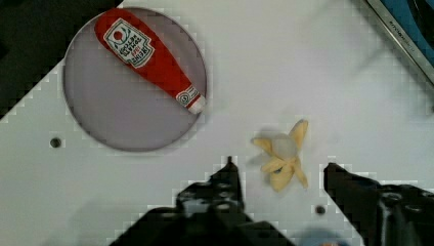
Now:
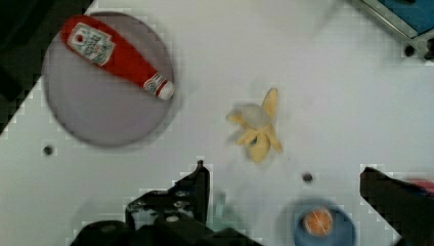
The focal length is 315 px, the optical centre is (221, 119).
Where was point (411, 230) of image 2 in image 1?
on the gripper
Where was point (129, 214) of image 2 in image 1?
on the gripper
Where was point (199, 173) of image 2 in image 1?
on the gripper
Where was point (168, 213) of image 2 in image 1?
on the gripper
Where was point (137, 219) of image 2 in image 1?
on the gripper
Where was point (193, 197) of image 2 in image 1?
on the gripper
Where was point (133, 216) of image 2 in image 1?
on the gripper
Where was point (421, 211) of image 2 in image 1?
on the gripper
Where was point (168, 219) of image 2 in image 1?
on the gripper
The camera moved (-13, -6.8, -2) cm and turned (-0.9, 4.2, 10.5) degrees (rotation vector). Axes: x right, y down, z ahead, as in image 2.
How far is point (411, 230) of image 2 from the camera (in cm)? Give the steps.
Same point in image 1: it moves with the camera, so can't triangulate
Estimated depth ≈ 12.6 cm
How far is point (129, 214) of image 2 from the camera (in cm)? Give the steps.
Same point in image 1: it moves with the camera, so can't triangulate
Estimated depth ≈ 11.0 cm
